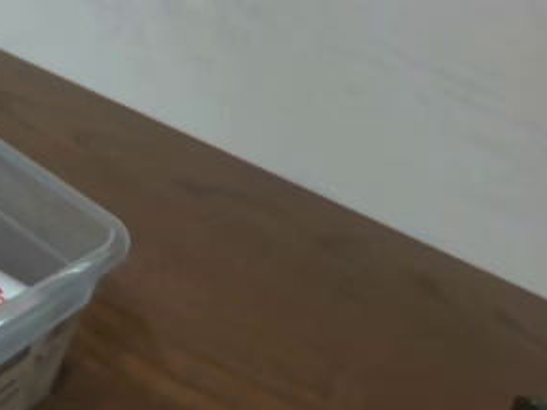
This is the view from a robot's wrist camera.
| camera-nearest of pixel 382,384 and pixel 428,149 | pixel 382,384 |
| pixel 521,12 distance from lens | 55 cm |
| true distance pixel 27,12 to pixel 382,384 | 50 cm |
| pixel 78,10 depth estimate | 61 cm |
